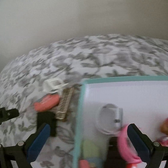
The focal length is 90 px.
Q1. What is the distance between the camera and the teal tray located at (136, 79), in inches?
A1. 7.0 inches

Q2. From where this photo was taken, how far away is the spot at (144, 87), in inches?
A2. 7.1 inches

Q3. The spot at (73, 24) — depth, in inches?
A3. 16.5 inches

